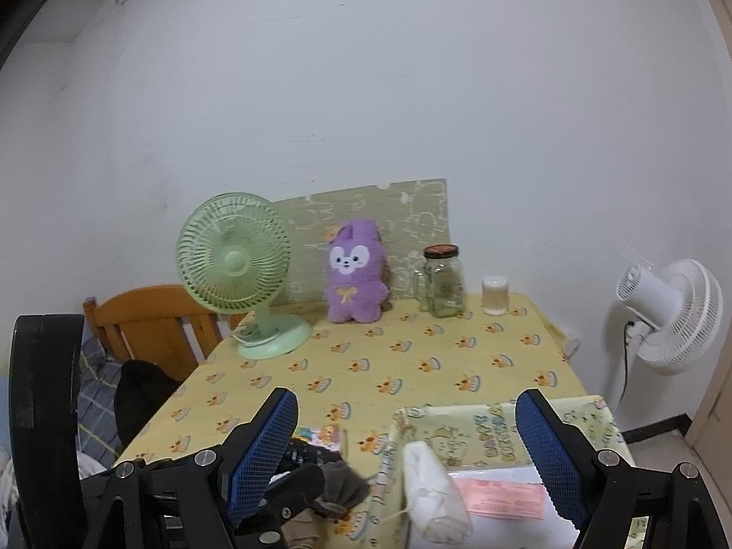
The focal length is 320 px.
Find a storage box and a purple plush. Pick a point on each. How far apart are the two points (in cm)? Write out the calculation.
Storage box: at (469, 436), depth ≈ 26.9 cm
Purple plush: at (355, 293), depth ≈ 65.0 cm
Gap in the image plane ≈ 22.0 cm
Depth gap = 65.0 - 26.9 = 38.1 cm
Distance = √(gap in the image plane² + depth gap²) = √(22.0² + 38.1²) = 44.0 cm
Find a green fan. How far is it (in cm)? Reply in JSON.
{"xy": [233, 249], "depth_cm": 45.2}
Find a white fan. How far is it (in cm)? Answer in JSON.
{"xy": [676, 300], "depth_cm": 51.2}
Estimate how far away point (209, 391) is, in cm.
47.8
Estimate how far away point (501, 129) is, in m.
0.60
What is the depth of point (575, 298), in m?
0.74
